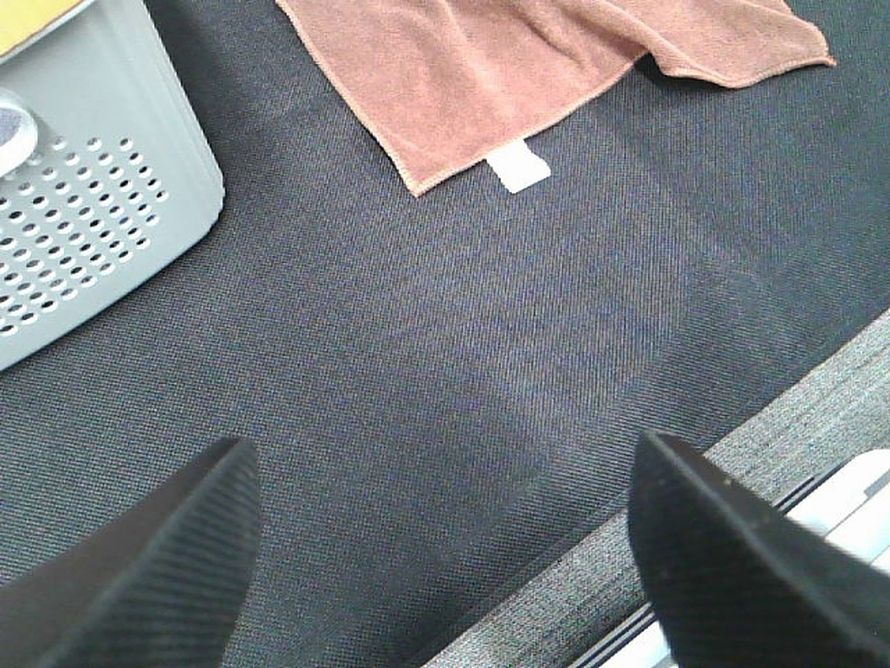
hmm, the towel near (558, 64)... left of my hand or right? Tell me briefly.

Measured against the claw, the towel near (558, 64) lies right.

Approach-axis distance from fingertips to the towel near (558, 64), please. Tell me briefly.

The gripper's remaining advance to be level with the towel near (558, 64) is 35.7 cm.

